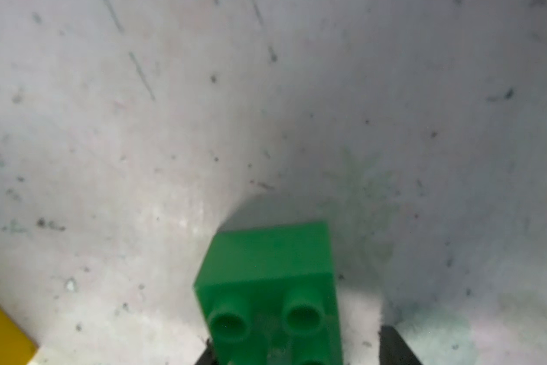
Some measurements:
In the camera picture, the vertical way to aim at the green brick at 265,286 is up.
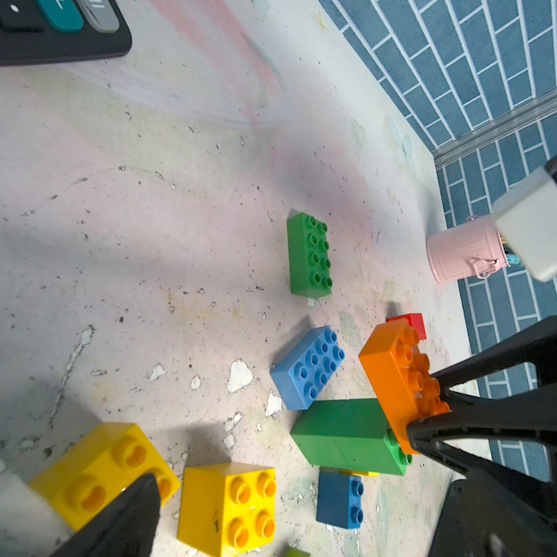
In the camera picture, the vertical way to aim at the tall dark green lego brick at 307,230 is up.
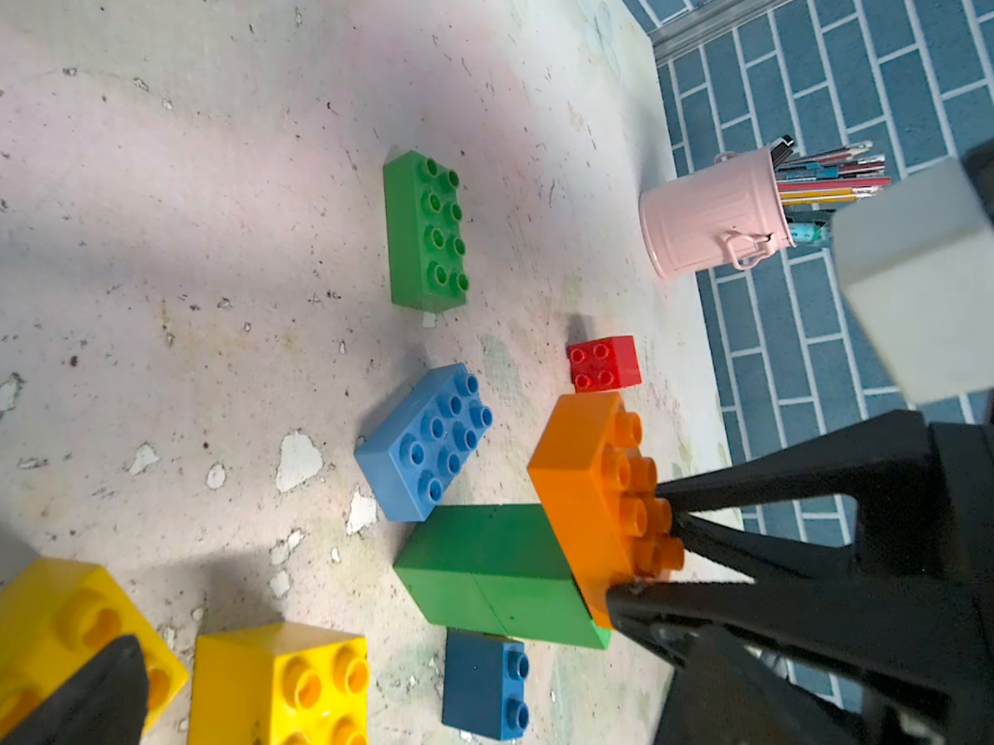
In the camera picture, the vertical way to aim at the tall dark green lego brick at 422,185 is up.
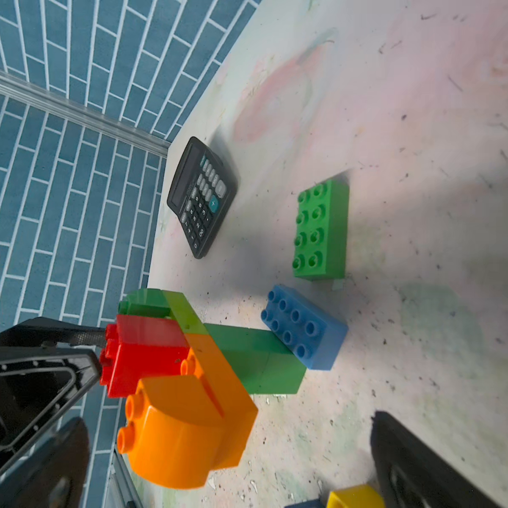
In the camera picture, the vertical way to aim at the orange oblong brick at 171,436 is down.
